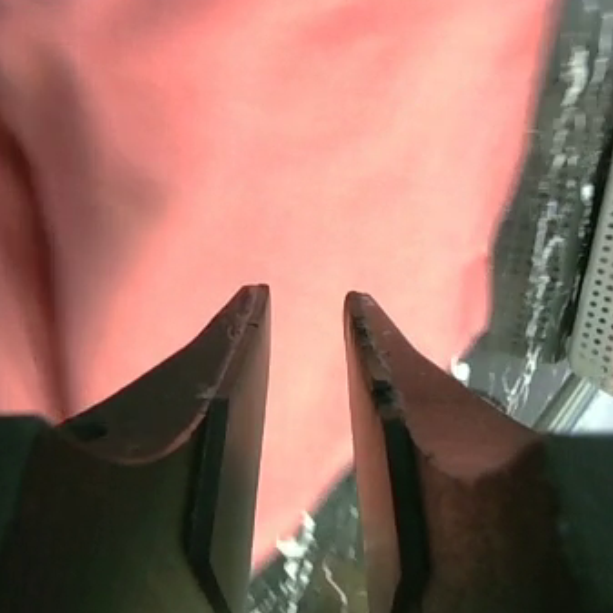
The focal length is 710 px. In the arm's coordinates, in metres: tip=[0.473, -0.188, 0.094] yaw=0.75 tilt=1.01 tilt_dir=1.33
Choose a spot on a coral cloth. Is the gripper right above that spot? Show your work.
Coral cloth: pixel (157, 124)
Where the gripper would land: (159, 247)
Gap right in the image ≈ -0.005 m
Gap up in the image ≈ 0.033 m
Image right, in the arm's axes = (cos(yaw), sin(yaw)) = (cos(0.75), sin(0.75)) = (0.732, 0.682)
Image up, in the arm's axes = (-sin(yaw), cos(yaw)) = (-0.682, 0.732)
Move = gap right × image right + gap up × image up = -0.005 × (0.732, 0.682) + 0.033 × (-0.682, 0.732) = (-0.026, 0.021) m
Goal = tip + move = (0.473, -0.188) + (-0.026, 0.021) = (0.447, -0.167) m
Distance to move = √((-0.026)² + 0.021²) = 0.033 m
Lined up (within 0.02 m)? 0.033 ≥ 0.02, so no
